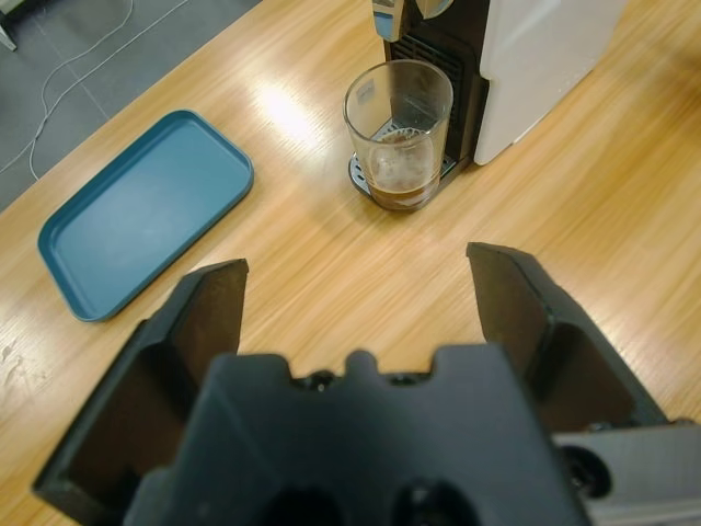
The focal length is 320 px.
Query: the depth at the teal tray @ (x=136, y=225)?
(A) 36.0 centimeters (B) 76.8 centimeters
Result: A
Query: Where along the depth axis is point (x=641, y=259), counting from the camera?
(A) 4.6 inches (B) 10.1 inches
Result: B
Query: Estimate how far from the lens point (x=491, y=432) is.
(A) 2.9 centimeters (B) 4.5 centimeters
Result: B
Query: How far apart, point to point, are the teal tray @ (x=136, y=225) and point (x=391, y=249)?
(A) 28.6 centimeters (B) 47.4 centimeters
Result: A
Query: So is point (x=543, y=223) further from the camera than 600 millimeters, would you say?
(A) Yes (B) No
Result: B
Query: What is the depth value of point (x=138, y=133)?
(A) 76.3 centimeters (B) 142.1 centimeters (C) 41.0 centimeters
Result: C
